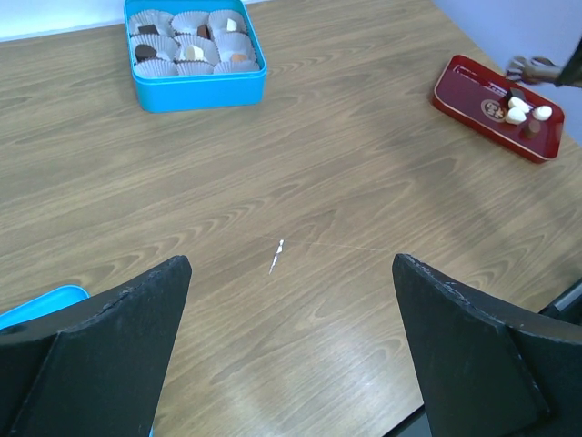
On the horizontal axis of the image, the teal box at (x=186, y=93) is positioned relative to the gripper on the left.
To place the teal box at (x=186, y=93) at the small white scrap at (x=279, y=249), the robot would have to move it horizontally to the right in the image.
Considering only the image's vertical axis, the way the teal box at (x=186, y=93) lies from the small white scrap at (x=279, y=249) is up.
